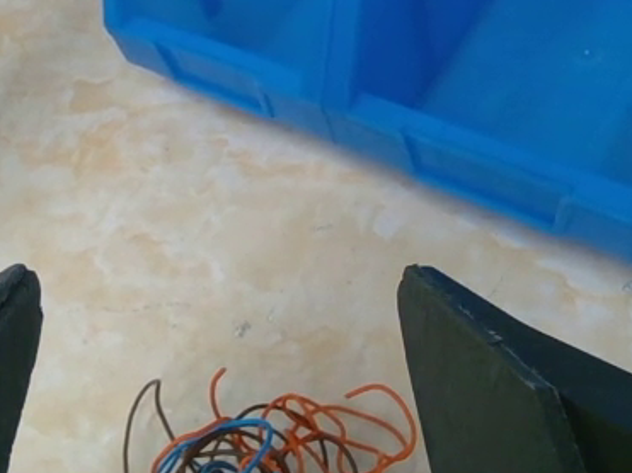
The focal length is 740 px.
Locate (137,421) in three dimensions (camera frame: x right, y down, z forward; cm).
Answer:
(-8.3, 8.5, 34.2)

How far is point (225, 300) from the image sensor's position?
36.2 centimetres

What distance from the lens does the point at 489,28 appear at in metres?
0.40

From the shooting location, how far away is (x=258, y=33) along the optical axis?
1.454 feet

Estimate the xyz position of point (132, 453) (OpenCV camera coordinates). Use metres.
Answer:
(-0.084, 0.098, 0.335)

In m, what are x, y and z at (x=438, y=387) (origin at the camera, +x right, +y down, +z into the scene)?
(0.020, 0.025, 0.128)

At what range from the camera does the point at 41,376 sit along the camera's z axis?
364 millimetres

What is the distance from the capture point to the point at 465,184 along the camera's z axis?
327 millimetres

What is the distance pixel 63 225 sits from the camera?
0.41 meters

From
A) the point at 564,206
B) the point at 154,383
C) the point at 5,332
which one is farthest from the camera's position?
the point at 154,383

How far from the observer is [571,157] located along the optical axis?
356mm

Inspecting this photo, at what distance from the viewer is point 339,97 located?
32.8 cm

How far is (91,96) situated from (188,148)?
90 millimetres

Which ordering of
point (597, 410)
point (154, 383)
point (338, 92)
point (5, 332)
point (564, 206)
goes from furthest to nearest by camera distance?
point (154, 383) > point (338, 92) > point (564, 206) > point (5, 332) > point (597, 410)

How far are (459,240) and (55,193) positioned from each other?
0.23 meters

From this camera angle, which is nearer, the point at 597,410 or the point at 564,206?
the point at 597,410

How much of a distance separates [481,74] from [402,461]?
0.20 m

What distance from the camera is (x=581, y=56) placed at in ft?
1.25

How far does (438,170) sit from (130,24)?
7.51 inches

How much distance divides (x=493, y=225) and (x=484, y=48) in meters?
0.11

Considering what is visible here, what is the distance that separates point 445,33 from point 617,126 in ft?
0.31

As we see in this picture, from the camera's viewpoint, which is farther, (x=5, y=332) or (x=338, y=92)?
(x=338, y=92)

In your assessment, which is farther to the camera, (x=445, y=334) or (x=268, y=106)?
(x=268, y=106)
